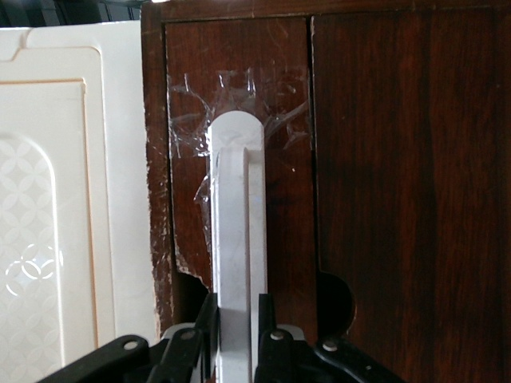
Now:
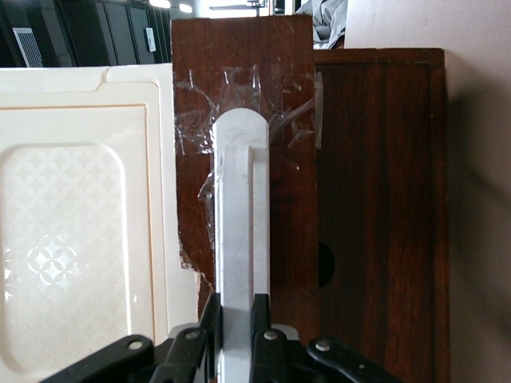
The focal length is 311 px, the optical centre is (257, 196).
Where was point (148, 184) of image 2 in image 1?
[88, 192]
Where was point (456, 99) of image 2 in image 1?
out of view
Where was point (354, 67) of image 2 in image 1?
[381, 16]
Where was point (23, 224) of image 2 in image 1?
out of view
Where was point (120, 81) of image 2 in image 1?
[46, 47]
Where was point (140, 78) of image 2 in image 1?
[74, 42]
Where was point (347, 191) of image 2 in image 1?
[372, 199]
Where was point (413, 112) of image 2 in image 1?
[469, 82]
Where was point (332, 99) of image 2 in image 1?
[349, 64]
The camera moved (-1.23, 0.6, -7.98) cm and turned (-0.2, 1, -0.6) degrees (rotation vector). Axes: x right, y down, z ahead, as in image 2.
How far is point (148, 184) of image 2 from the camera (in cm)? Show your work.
Same point in image 1: (88, 192)
Lens distortion: small
Corrected for the turn = (88, 192) rotated by (0.2, -1, 0.6) degrees = (81, 189)
Shift in x = 81 - 148 = -67 px
Pixels from centre = 81 - 257 = -176 px
Depth = (focal length · move right - pixels from centre · move ahead) / shift = (311 · (-1.23) - (-176) · (-7.98)) / (-67) = (-382.53 - 1404.48) / (-67) = -1787.01 / (-67) = 26.7 cm
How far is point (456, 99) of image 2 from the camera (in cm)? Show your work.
Same point in image 1: out of view, so can't triangulate
Depth ≈ 24.1 cm
